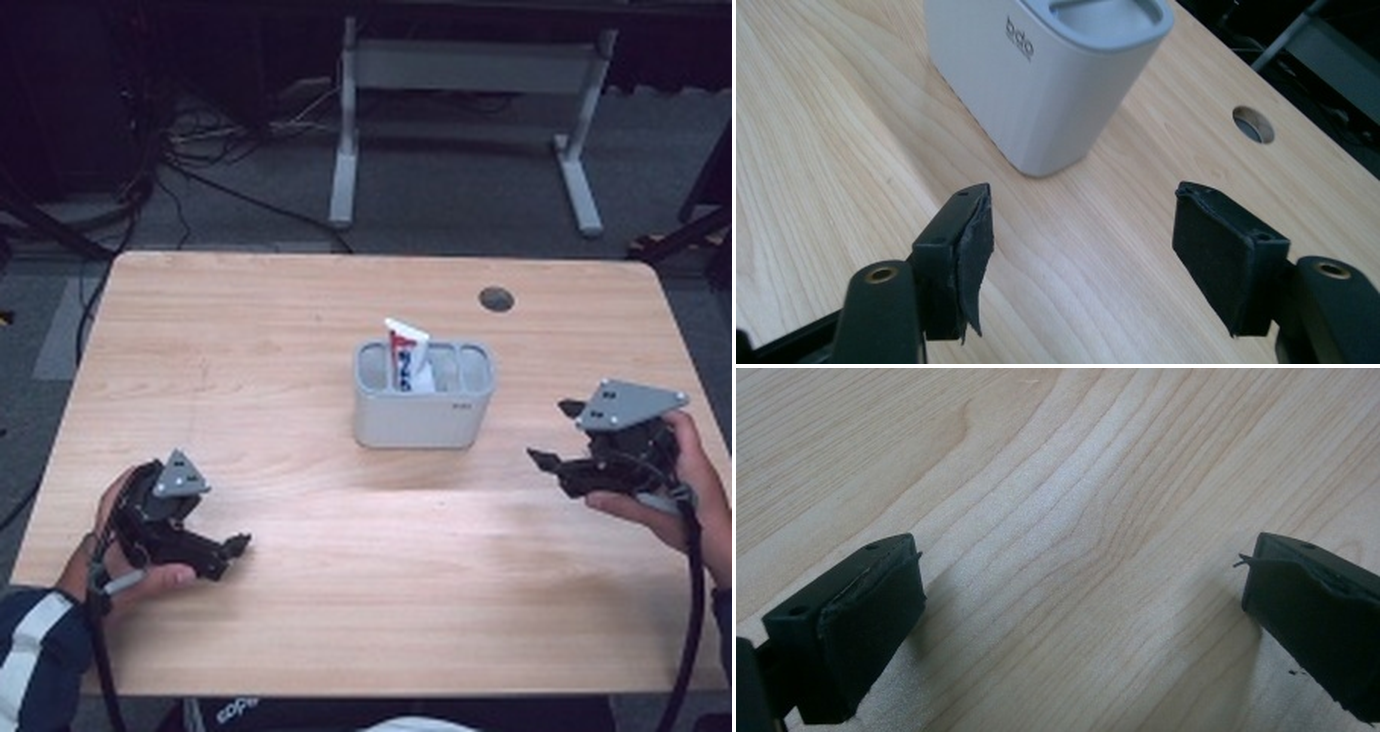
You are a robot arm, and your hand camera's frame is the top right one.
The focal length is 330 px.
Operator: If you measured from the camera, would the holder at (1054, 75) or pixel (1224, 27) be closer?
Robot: The holder at (1054, 75) is nearer.
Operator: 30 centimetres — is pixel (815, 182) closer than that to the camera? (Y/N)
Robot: Y.
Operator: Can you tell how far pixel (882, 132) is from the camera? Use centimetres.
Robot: Pixel (882, 132) sits about 21 centimetres away.
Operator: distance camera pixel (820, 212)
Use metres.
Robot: It's about 0.18 metres away.
